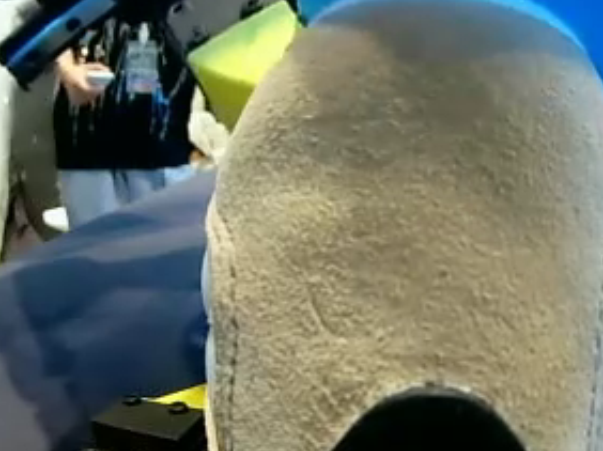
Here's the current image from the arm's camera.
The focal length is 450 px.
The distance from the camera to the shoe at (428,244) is 5.7 cm.
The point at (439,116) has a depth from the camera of 6.0 cm.
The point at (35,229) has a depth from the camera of 247.0 cm.
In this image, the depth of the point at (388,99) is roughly 6.3 cm.
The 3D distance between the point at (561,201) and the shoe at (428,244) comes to 2.1 cm.
